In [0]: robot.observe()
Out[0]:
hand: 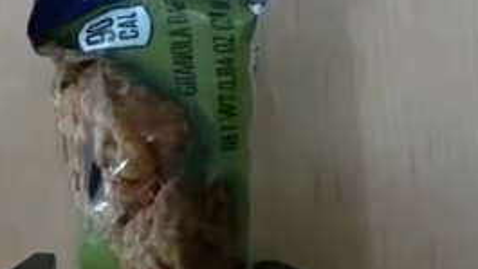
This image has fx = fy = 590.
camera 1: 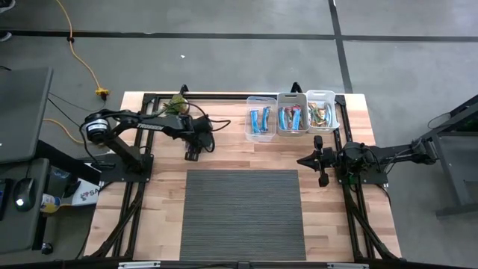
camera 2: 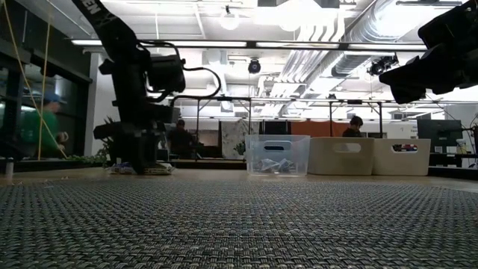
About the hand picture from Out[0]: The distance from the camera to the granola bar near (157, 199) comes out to 8.2 centimeters.
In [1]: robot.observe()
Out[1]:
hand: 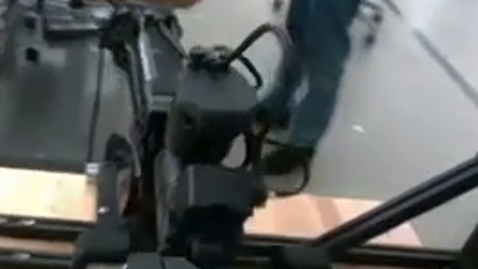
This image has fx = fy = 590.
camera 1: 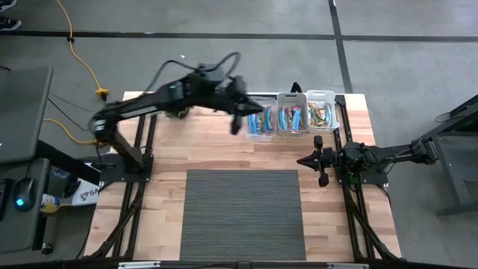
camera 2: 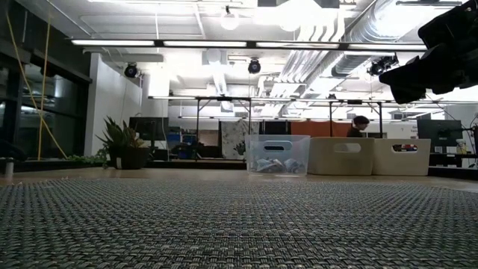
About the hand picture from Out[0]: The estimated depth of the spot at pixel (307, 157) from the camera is 10.9 centimeters.
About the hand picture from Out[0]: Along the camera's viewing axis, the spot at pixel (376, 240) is 11.1 centimeters out.
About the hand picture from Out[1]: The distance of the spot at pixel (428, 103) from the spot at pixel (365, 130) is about 48.6 centimeters.
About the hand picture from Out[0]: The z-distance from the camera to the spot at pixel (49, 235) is 10.7 centimeters.
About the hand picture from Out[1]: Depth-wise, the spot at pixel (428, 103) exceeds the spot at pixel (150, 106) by 240.7 centimeters.
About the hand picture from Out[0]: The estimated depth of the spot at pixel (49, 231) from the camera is 10.6 centimeters.
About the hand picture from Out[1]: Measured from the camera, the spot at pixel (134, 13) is 69.1 centimeters away.
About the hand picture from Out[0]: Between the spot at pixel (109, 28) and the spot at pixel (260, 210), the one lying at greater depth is the spot at pixel (260, 210).
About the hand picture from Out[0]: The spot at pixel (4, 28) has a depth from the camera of 10.3 centimeters.
